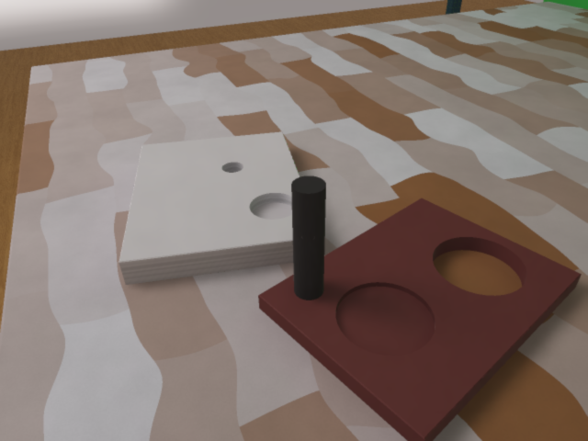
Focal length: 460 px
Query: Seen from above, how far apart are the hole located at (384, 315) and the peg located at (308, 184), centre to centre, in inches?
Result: 1.7
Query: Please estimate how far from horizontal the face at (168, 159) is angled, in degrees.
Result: 0
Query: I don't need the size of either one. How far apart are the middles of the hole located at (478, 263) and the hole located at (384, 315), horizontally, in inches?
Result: 2.8
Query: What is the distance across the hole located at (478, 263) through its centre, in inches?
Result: 2.0
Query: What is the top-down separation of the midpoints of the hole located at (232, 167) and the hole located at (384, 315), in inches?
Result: 6.8
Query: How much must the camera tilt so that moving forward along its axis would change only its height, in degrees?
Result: 55
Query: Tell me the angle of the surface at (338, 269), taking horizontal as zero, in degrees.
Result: 0
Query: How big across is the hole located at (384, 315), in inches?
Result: 1.9
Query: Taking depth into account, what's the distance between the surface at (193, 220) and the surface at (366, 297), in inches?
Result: 4.7
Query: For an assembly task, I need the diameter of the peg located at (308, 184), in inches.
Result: 0.6
